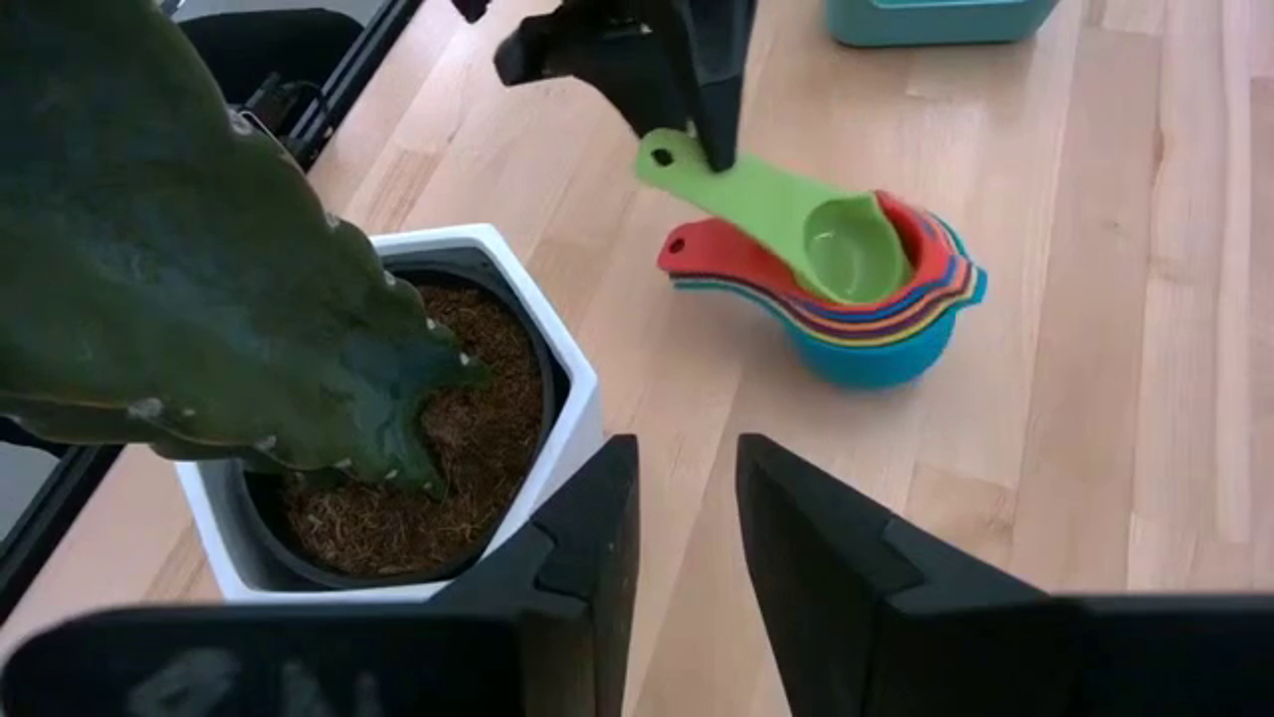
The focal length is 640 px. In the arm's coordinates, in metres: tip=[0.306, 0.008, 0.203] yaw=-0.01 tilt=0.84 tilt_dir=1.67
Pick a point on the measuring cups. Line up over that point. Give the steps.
Measuring cups: pixel (856, 279)
Where the gripper would land: (715, 598)
Gap right in the picture ≈ 0.071 m
Gap up in the picture ≈ 0.127 m
Picture right, in the arm's axes = (cos(yaw), sin(yaw)) = (cos(-0.01), sin(-0.01)) = (1.000, -0.010)
Picture up, in the arm's axes = (-sin(yaw), cos(yaw)) = (0.010, 1.000)
Move = gap right × picture right + gap up × picture up = 0.071 × (1.000, -0.010) + 0.127 × (0.010, 1.000) = (0.072, 0.126) m
New position = tip + move = (0.306, 0.008) + (0.072, 0.126) = (0.378, 0.134) m
Distance to move = √(0.072² + 0.126²) = 0.145 m
Already lined up (within 0.02 m)? 0.145 ≥ 0.02, so no
